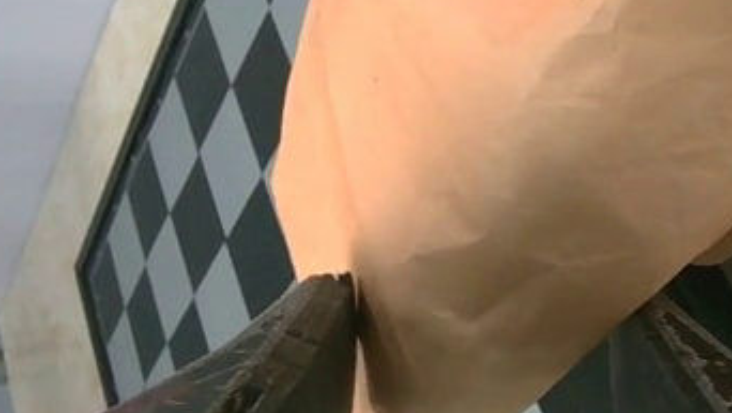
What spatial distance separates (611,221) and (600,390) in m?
0.071

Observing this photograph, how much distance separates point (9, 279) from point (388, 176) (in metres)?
0.608

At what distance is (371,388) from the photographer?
0.141m

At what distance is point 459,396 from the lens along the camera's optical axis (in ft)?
0.433

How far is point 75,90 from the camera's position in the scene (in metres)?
0.519

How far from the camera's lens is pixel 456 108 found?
0.378 ft

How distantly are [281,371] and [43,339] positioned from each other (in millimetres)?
548

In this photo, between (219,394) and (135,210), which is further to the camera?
(135,210)

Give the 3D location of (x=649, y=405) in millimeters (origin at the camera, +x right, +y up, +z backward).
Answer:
(34, -24, -109)

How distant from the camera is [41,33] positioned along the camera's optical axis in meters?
0.475

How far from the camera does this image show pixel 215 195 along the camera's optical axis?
0.320 metres

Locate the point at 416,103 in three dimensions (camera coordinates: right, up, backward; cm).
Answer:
(0.7, 1.4, -12.2)

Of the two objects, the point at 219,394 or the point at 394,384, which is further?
the point at 394,384

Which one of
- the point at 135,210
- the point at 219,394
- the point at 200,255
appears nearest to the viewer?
the point at 219,394

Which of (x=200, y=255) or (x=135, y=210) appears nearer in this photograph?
(x=200, y=255)

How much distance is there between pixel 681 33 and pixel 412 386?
2.55 inches

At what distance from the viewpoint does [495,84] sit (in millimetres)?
109

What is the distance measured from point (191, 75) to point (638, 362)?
0.244 metres

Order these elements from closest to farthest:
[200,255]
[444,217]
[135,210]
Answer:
[444,217] < [200,255] < [135,210]

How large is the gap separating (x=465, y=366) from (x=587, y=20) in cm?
5.3

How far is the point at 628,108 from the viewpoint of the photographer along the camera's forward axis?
0.334ft

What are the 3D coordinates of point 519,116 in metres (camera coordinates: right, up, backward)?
(0.018, 0.011, -0.107)

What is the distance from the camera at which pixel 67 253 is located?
56.1cm
